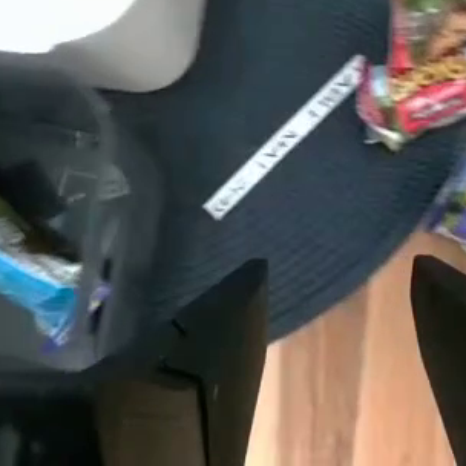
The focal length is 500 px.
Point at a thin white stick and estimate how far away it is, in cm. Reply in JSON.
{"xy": [282, 137], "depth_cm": 22.3}
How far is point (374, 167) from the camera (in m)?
0.219
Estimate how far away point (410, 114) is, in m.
0.204
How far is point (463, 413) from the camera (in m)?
0.081
